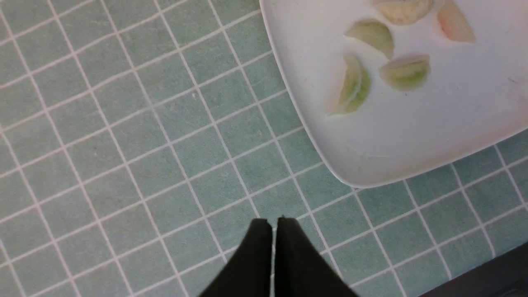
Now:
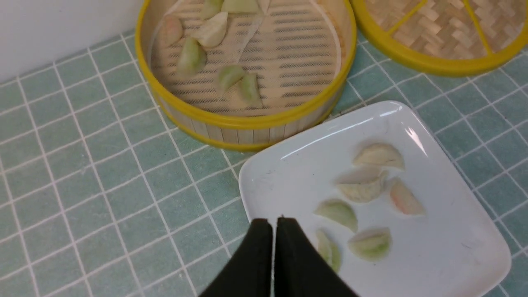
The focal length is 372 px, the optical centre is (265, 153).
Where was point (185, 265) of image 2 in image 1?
[197, 84]
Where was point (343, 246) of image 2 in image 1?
[374, 73]
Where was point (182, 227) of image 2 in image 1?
[192, 42]
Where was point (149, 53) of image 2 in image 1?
out of view
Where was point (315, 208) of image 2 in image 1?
[347, 28]
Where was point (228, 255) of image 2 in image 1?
[245, 77]
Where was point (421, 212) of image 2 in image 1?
[470, 39]
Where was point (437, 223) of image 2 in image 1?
[485, 53]
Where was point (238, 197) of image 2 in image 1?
[257, 11]
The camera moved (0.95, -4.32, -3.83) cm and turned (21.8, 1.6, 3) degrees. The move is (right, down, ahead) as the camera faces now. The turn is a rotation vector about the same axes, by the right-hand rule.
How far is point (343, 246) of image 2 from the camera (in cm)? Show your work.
Same point in image 1: (374, 73)
Lens distortion: small
Corrected for the turn = (374, 73) rotated by (-21.8, -1.6, -3) degrees = (361, 211)
Disparity in y = 211 − 246 = -35 px
Pixels from centre = 211 − 153 = 58 px
Depth = (focal length × move down − pixels from centre × move ahead) / disparity = (372 × (-4.32) − 58 × (-3.83)) / (-35) = (-1607.04 − (-222.14)) / (-35) = -1384.9 / (-35) = 39.6 cm
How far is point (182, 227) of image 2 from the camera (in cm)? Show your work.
Same point in image 1: (192, 42)
Lens distortion: small
Corrected for the turn = (192, 42) rotated by (-21.8, -1.6, -3) degrees = (182, 191)
Disparity in y = 191 − 227 = -36 px
Pixels from centre = 191 − 153 = 38 px
Depth = (focal length × move down − pixels from centre × move ahead) / disparity = (372 × (-4.32) − 38 × (-3.83)) / (-36) = (-1607.04 − (-145.54)) / (-36) = -1461.5 / (-36) = 40.6 cm
